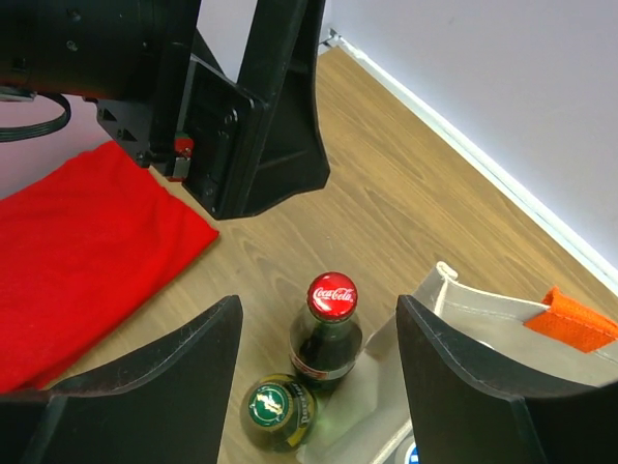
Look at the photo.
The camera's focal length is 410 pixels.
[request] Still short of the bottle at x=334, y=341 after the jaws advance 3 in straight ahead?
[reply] No.
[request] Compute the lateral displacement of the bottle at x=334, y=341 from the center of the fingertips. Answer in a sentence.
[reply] In the left-right direction, the bottle at x=334, y=341 is displaced from the claw by 0.3 in to the right.
